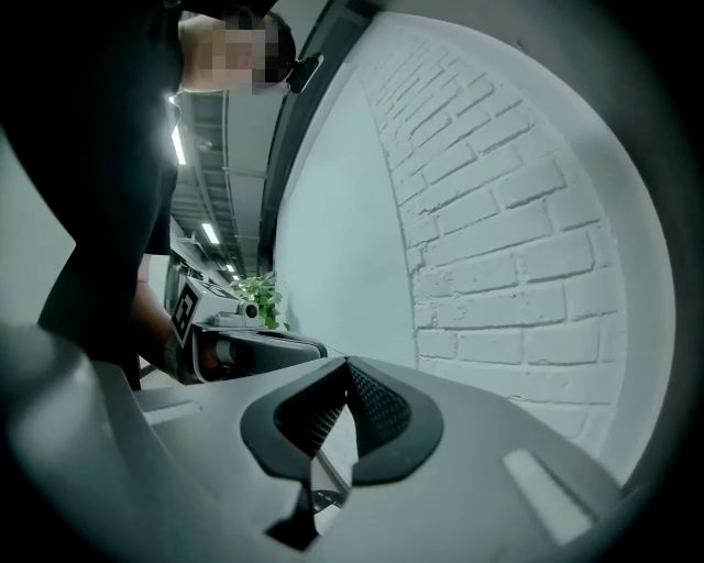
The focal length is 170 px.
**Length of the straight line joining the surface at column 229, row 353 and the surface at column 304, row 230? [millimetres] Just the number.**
1223

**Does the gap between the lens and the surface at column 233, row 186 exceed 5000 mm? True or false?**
false

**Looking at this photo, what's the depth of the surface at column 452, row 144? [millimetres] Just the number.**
277

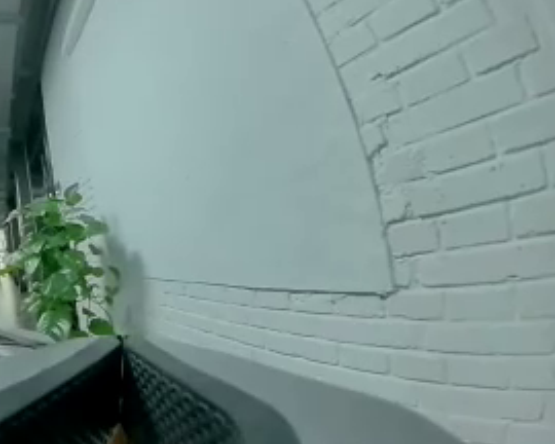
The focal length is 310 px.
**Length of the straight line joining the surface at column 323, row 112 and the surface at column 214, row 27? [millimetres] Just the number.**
436

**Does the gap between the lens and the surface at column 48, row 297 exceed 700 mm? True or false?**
true

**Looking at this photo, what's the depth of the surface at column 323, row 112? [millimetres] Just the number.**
679

